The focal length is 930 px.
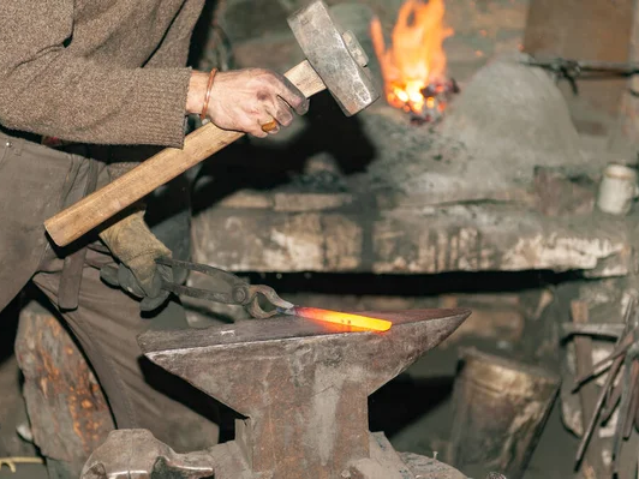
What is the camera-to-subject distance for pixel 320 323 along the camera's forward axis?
2.32m

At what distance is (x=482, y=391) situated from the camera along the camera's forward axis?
3.93 meters

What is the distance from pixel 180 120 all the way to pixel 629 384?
2098 millimetres

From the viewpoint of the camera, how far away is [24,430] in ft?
13.2

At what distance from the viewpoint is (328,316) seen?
2320mm

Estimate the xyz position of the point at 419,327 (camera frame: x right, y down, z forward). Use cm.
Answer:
(25, 22, 232)

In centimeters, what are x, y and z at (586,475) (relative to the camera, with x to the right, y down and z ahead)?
(117, 103, 406)

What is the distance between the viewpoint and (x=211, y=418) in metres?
2.99

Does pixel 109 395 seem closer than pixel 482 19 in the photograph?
Yes

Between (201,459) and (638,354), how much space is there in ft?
6.42

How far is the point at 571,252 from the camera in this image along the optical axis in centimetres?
399

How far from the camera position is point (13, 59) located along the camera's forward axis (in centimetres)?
219

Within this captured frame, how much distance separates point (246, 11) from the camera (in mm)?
4722

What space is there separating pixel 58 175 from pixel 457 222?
1.84 metres

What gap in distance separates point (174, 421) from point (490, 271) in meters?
2.32

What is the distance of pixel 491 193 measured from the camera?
13.4 feet

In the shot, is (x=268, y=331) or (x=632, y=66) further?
(x=632, y=66)

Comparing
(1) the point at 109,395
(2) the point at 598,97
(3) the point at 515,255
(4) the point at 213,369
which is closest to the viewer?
(4) the point at 213,369

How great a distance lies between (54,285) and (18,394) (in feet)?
5.23

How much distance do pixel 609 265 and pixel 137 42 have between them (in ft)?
7.86

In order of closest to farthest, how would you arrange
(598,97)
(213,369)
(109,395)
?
(213,369)
(109,395)
(598,97)

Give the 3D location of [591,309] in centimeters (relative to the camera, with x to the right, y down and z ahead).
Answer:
(124, 32, 422)
